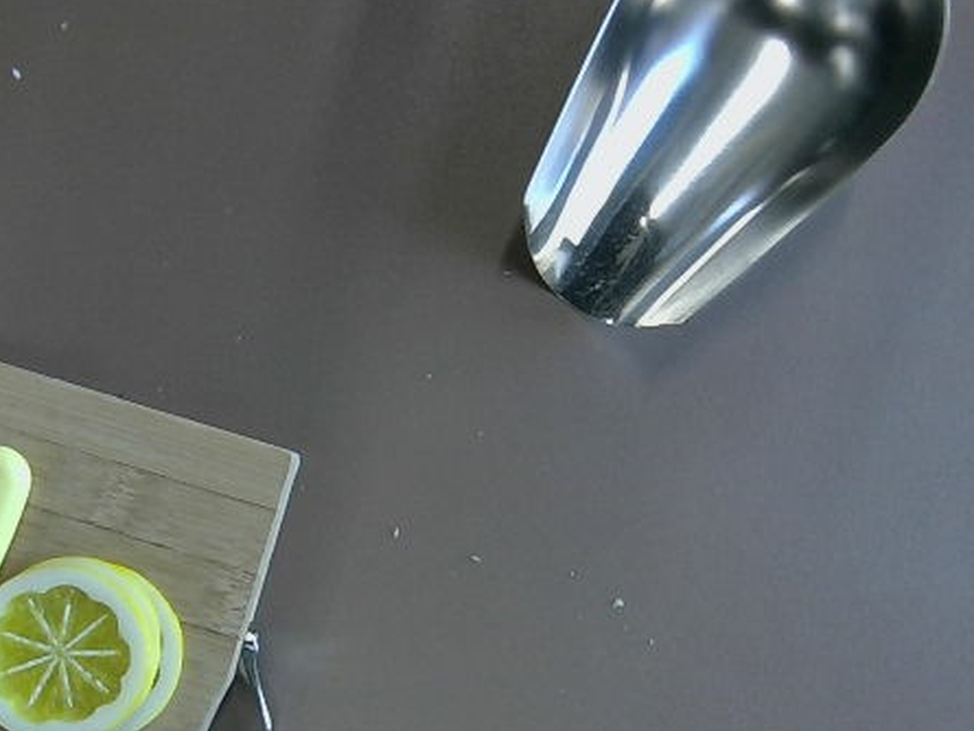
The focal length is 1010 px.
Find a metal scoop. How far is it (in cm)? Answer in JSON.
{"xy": [732, 130], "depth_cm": 32.5}
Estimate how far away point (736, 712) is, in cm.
35.0
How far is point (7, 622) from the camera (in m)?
0.322
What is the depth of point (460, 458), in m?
0.350
